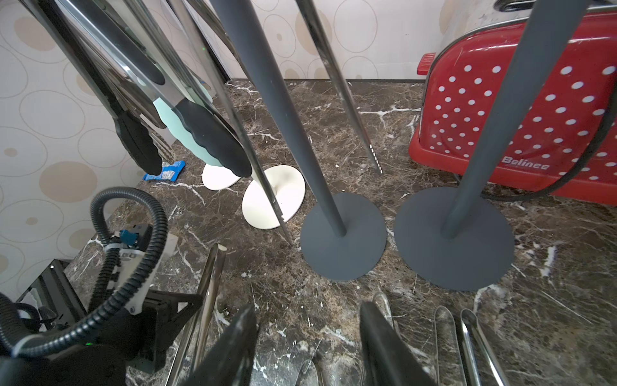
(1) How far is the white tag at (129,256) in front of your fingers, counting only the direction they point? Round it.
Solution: 0.12 metres ahead.
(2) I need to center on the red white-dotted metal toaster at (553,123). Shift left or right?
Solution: Right, judging by the image.
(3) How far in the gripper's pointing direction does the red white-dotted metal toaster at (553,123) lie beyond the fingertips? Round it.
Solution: About 0.16 metres along the axis.
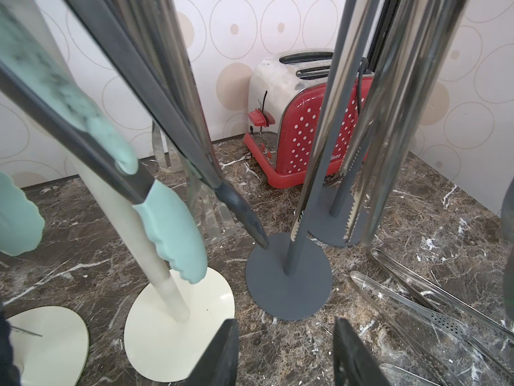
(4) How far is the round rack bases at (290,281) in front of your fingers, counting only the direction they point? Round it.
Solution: 0.20 metres ahead.
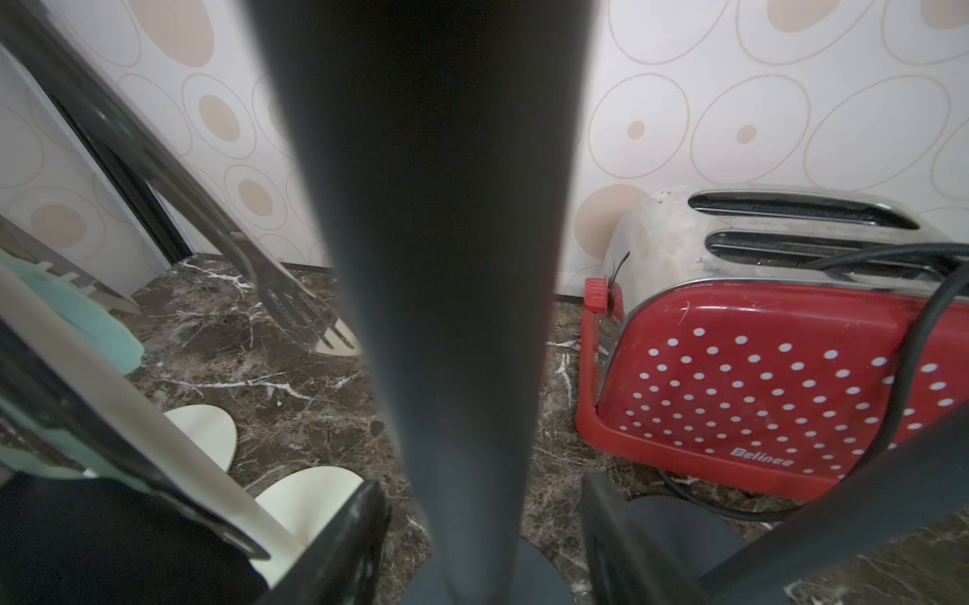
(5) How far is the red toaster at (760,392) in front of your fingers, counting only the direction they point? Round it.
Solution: 0.12 metres ahead.
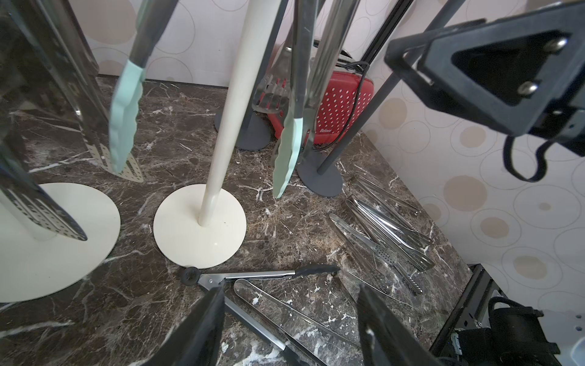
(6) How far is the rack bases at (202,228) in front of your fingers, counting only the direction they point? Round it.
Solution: 0.20 metres ahead.
